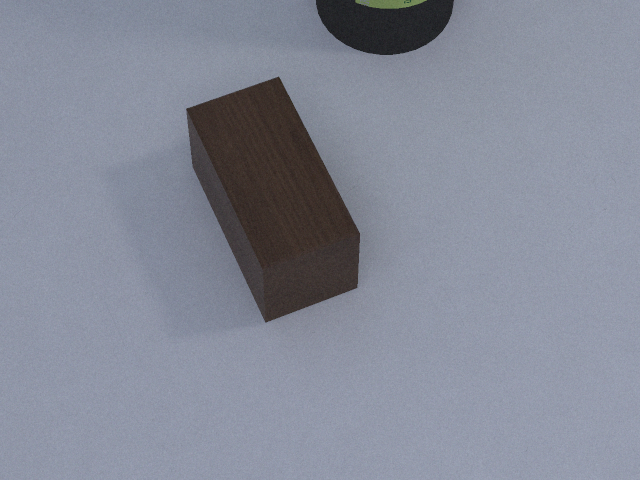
* **camera range to the block @ x=273, y=199:** 794 millimeters
* **the block @ x=273, y=199 ↔ point x=212, y=463 distance:** 127 millimeters
* **point x=142, y=233 ↔ point x=102, y=153 distance:** 54 millimeters
* **distance camera to point x=351, y=228:** 786 millimeters
